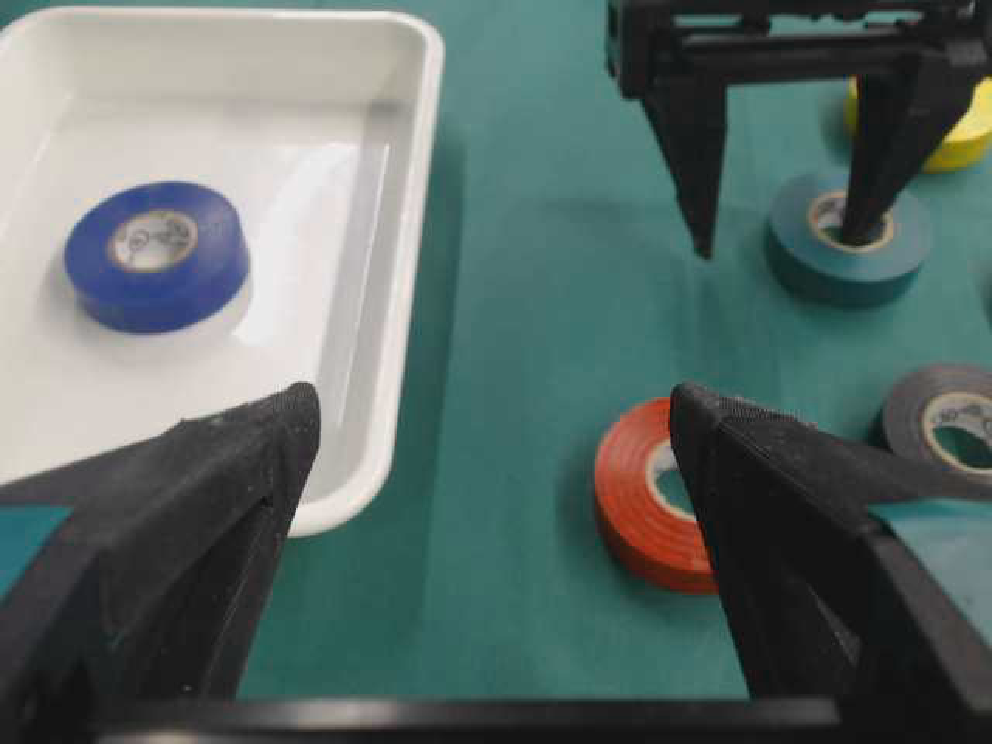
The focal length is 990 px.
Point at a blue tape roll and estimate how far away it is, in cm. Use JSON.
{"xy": [157, 259], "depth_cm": 43.5}
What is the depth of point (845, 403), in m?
0.396
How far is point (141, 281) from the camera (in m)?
0.410
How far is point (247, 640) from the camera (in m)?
0.134
